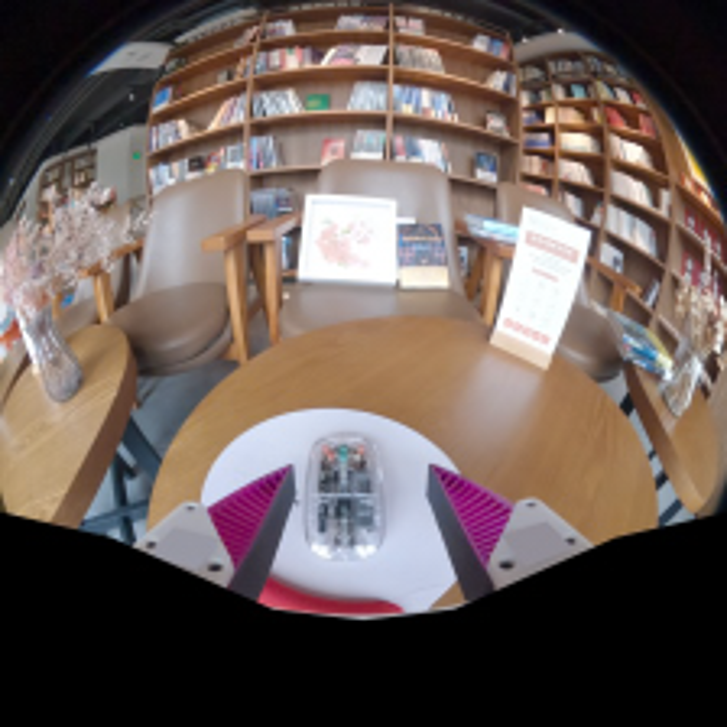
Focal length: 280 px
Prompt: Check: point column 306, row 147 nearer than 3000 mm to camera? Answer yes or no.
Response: yes

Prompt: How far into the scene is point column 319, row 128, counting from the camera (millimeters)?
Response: I'd estimate 1440 mm.

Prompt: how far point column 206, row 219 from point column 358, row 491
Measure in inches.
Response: Around 40.6 in, point to point.

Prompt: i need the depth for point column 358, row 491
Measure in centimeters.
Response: Roughly 20.0 cm.

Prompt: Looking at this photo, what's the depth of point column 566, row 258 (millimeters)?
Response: It's 294 mm away.

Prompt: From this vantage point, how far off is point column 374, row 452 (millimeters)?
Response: Roughly 234 mm.

